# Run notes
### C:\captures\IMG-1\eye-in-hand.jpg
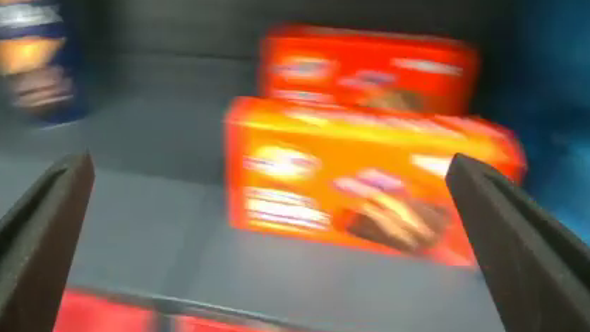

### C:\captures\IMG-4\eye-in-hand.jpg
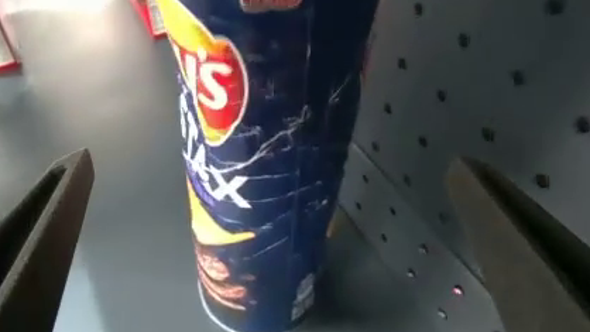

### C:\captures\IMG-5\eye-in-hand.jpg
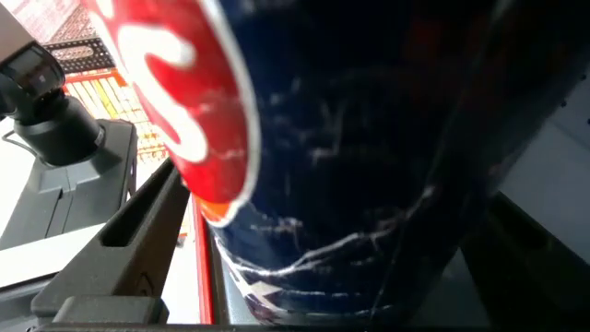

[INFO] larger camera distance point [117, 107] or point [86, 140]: point [117, 107]
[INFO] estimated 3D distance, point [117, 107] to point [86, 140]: 33 cm
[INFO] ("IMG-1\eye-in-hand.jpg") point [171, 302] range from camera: 30 cm
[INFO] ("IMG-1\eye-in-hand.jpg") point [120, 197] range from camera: 38 cm
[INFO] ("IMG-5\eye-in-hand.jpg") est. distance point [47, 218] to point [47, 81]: 17 cm
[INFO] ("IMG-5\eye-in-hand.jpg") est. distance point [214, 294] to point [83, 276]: 12 cm
